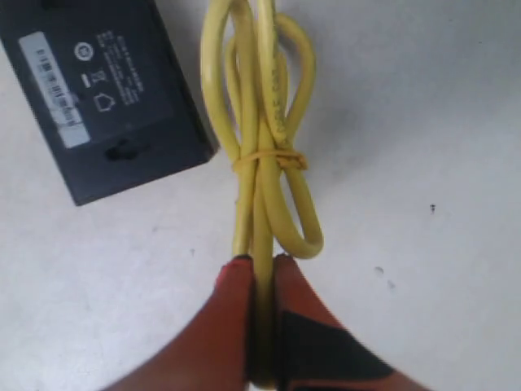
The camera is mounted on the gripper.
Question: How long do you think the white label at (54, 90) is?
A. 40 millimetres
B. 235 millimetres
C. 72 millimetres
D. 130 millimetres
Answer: A. 40 millimetres

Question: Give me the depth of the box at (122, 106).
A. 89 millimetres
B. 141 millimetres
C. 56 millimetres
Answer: B. 141 millimetres

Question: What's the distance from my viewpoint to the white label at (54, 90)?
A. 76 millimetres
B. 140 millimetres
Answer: B. 140 millimetres

